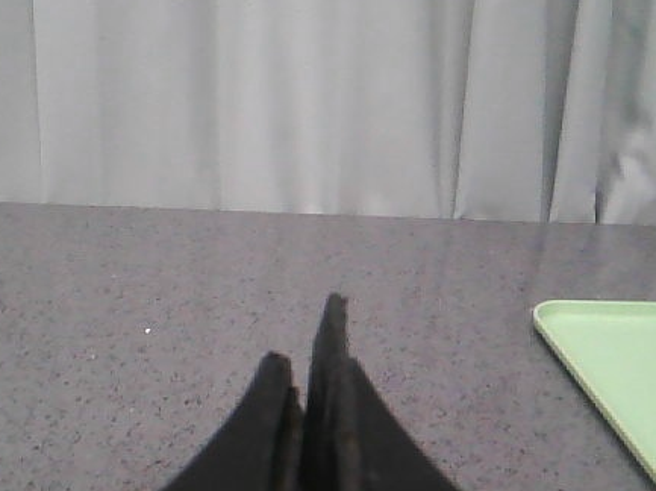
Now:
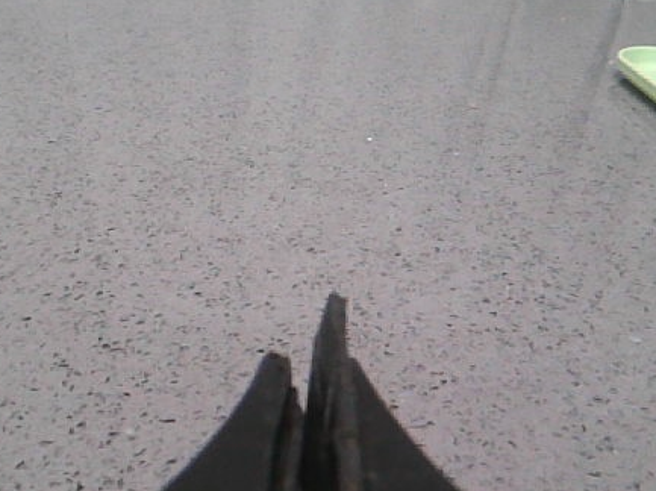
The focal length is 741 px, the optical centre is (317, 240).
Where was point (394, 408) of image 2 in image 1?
out of view
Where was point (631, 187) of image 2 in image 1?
[537, 478]
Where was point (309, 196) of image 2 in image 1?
out of view
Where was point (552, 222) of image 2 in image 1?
out of view
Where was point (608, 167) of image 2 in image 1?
[519, 453]
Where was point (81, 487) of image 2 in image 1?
out of view
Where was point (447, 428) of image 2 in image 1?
out of view
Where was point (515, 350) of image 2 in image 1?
out of view
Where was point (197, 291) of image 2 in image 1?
out of view
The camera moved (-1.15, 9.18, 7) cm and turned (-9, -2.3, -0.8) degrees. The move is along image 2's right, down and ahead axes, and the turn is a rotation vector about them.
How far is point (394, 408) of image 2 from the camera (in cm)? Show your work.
Match in image 1: out of view, so can't triangulate
Estimated depth: about 21.0 cm
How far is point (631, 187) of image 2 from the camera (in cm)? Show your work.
Match in image 1: (537, 478)
Lens distortion: small
Without the rotation = (537, 478) rotated by (9, 2.3, 0.8) degrees = (558, 360)
Parallax in y = 360 - 187 = 173 px
Pixels from centre = 360 - 240 = 120 px
Depth = (focal length * move down - pixels from centre * move ahead) / parallax = (741 * 9.18 - 120 * 7) / 173 = (6802.38 - 840) / 173 = 5962.38 / 173 = 34.5 cm
